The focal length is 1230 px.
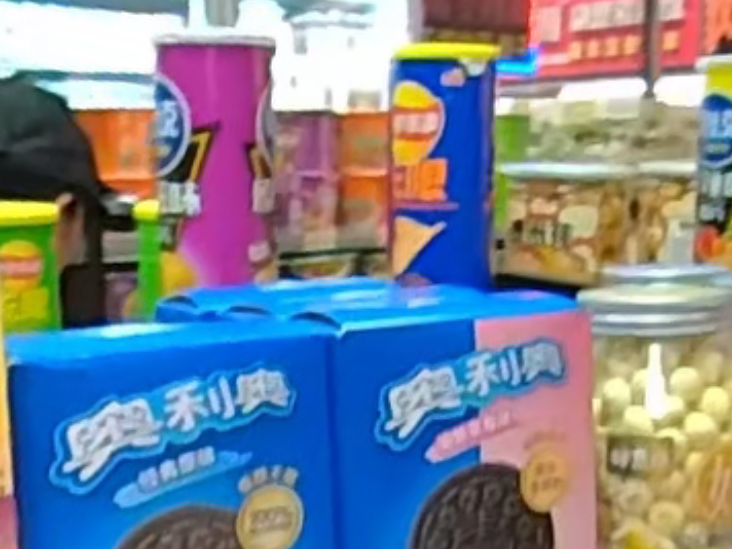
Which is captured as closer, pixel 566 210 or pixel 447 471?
pixel 447 471

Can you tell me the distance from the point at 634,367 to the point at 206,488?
0.176m

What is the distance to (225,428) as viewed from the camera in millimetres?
363

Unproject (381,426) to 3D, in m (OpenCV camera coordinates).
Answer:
(0.005, 0.047, 0.382)

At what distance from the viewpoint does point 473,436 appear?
395 millimetres

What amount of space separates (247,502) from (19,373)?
7.8 cm

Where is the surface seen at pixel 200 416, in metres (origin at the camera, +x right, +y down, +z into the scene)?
(-0.048, 0.041, 0.359)

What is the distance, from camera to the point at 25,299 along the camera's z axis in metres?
0.714

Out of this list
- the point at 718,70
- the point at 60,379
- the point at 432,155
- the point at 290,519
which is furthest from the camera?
the point at 718,70

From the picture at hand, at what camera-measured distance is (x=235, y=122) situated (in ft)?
2.214

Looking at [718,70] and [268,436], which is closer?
[268,436]

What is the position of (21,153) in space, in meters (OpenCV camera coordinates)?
(-0.339, -0.119, 1.246)

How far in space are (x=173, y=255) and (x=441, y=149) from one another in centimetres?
18.8

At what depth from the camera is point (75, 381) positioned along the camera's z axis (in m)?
0.341

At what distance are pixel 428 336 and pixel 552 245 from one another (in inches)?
22.83

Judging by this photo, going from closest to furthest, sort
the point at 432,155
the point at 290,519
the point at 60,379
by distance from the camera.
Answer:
the point at 60,379 → the point at 290,519 → the point at 432,155

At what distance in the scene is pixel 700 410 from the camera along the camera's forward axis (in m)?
0.444

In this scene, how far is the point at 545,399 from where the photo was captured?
0.407 m

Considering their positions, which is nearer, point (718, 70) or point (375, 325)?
point (375, 325)

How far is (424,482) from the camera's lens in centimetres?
38.8

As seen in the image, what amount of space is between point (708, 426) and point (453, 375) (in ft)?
0.358

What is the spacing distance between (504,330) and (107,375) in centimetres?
13.0

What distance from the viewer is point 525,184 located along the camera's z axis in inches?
38.31
